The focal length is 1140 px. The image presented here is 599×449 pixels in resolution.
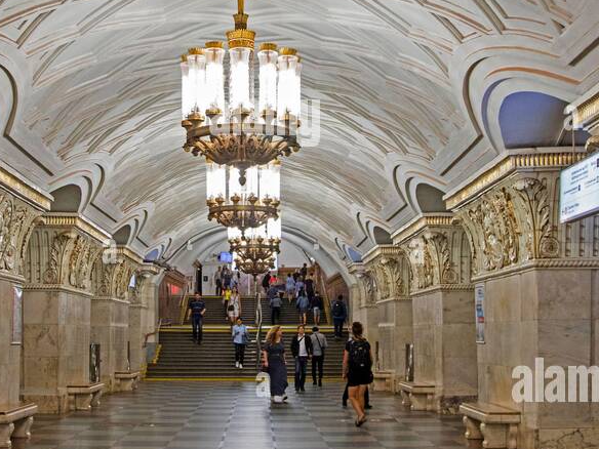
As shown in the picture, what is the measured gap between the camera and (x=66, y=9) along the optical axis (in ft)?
39.5

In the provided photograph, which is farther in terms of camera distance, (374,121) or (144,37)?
(374,121)

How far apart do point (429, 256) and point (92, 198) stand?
6090 millimetres

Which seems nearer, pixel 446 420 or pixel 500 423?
pixel 500 423

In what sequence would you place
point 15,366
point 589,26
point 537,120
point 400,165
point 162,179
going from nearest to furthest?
point 589,26 → point 537,120 → point 15,366 → point 400,165 → point 162,179

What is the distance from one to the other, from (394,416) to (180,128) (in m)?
6.99

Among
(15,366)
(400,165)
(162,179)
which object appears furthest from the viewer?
(162,179)

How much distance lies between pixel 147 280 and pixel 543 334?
22814 millimetres

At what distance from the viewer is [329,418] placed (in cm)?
1790

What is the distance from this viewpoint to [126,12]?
42.7 feet

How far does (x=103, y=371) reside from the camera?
25.7 meters

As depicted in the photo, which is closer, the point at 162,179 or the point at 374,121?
the point at 374,121

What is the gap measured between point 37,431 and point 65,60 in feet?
18.5

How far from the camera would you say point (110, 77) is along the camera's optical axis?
1549cm

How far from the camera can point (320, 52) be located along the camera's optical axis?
52.3ft

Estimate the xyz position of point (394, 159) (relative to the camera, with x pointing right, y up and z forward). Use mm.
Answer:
(1597, 1102, 19215)

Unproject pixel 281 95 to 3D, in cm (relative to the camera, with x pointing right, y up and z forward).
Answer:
(-16, 116, 1017)

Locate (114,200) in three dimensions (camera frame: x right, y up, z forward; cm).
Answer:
(-385, 50, 2355)

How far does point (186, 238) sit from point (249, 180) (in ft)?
81.7

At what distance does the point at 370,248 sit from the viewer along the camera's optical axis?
2805cm

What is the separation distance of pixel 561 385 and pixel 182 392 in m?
15.1

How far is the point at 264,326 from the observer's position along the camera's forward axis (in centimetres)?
4537

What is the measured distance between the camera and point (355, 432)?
15.5 meters
